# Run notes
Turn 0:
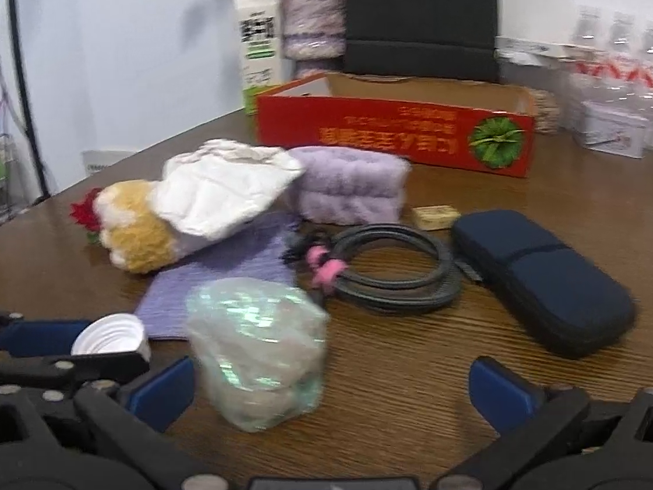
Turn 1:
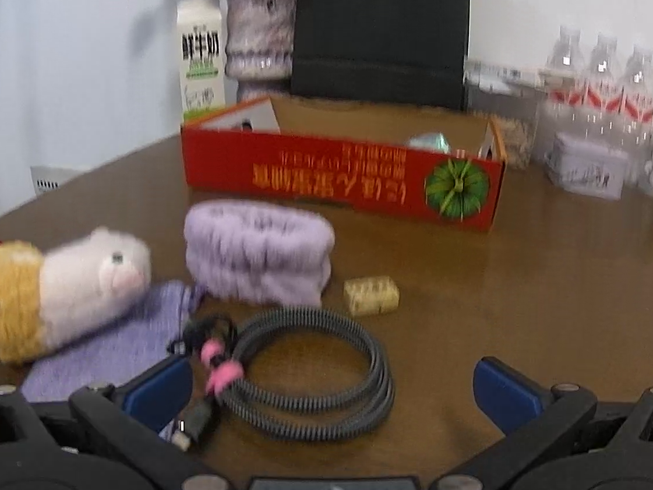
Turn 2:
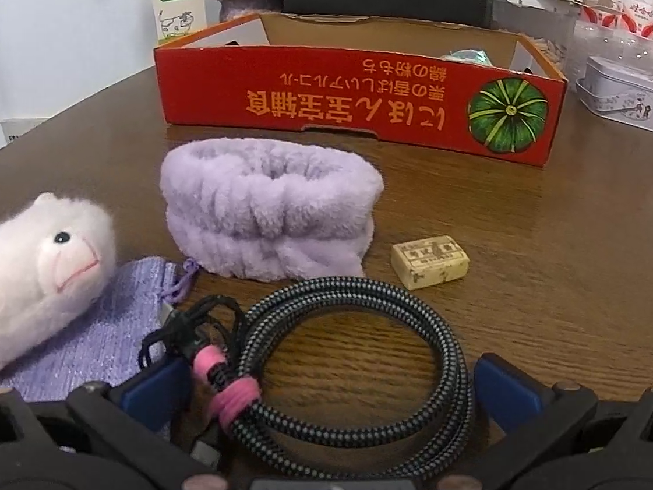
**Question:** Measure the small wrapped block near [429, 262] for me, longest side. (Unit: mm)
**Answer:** It's 35 mm long.

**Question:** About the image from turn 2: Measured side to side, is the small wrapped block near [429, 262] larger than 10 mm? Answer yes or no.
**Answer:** Yes.

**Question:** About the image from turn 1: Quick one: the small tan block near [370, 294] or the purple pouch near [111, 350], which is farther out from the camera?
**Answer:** The small tan block, by depth.

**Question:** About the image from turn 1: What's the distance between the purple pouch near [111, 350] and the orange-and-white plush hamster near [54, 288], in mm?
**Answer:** I'd say 50 mm.

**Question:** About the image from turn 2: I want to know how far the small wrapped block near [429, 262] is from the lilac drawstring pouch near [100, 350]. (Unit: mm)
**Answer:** It comes to 147 mm.

